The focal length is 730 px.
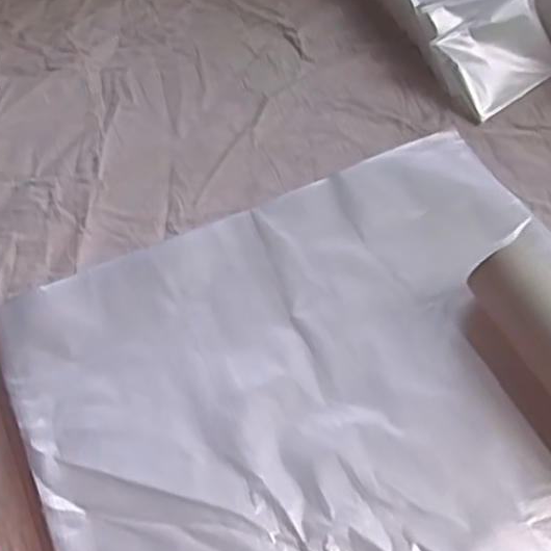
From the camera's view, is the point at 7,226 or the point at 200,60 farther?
the point at 200,60

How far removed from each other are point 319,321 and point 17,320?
0.541 ft

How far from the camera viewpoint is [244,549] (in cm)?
34.8

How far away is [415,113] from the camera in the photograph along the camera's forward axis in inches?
20.12

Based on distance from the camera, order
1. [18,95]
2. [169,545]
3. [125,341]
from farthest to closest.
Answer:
[18,95] > [125,341] > [169,545]

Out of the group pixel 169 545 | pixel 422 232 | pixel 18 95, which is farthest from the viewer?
pixel 18 95

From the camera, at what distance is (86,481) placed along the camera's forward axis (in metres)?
0.355

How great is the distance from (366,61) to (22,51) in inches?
10.17

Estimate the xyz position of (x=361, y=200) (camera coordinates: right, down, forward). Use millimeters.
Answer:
(51, -47, 450)

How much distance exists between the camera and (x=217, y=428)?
1.228ft

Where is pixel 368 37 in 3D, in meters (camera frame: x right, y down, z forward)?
(0.070, -0.180, 0.546)

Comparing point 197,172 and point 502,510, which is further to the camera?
point 197,172

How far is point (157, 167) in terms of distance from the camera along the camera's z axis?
46.4 centimetres

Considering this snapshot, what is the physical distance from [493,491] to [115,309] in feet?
0.674

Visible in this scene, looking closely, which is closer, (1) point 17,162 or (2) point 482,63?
(1) point 17,162

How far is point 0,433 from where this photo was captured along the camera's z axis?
373 mm

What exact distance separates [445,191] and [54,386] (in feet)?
0.828

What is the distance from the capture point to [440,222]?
1.458ft

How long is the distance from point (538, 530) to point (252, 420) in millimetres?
134

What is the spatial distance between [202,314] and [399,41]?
0.897 ft

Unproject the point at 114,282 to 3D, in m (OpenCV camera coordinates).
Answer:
(-0.091, 0.004, 0.413)

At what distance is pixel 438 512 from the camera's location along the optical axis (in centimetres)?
36.6

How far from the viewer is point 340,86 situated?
1.692 ft
